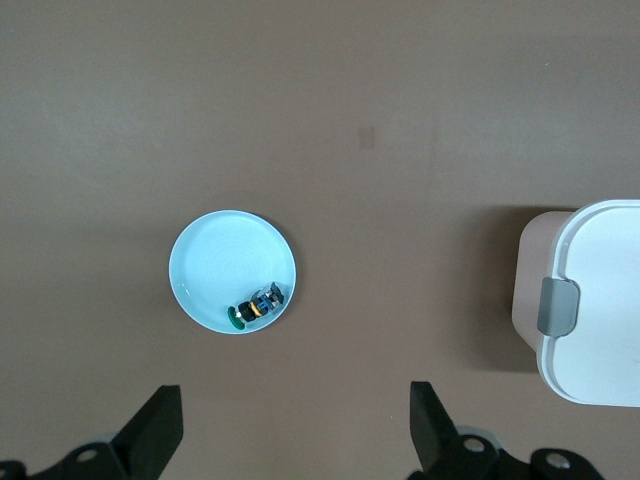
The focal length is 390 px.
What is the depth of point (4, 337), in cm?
60.2
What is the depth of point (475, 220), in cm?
55.8
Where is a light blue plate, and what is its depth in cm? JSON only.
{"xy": [230, 254], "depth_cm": 57.2}
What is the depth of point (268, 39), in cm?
52.4
